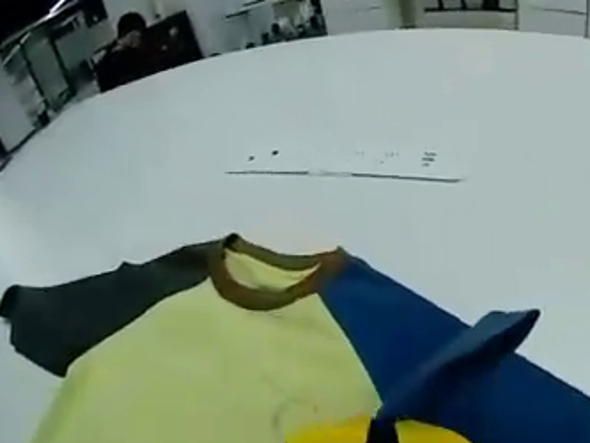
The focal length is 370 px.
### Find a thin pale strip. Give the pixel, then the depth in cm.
(335, 172), 42.0 centimetres

